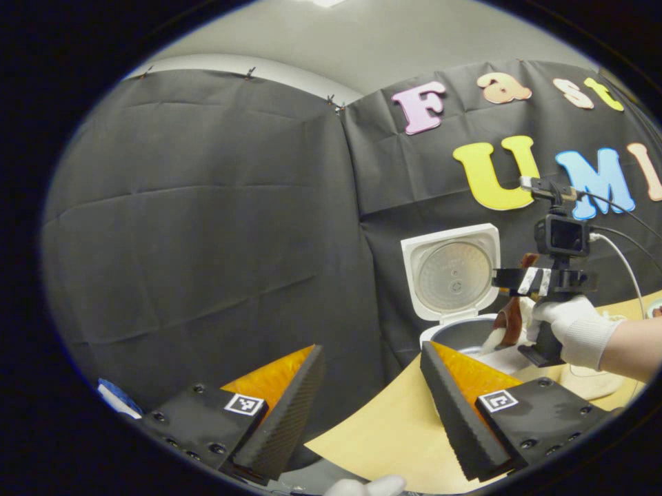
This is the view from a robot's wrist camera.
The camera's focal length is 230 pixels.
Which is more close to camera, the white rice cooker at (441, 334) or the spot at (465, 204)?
The white rice cooker at (441, 334)
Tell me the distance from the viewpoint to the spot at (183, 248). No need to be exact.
577 millimetres
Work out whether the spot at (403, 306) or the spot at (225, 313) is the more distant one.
The spot at (403, 306)
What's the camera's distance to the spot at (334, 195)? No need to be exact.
1023 millimetres
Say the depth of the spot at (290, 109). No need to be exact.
929 millimetres
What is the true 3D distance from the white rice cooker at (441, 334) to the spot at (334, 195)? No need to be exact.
815 millimetres
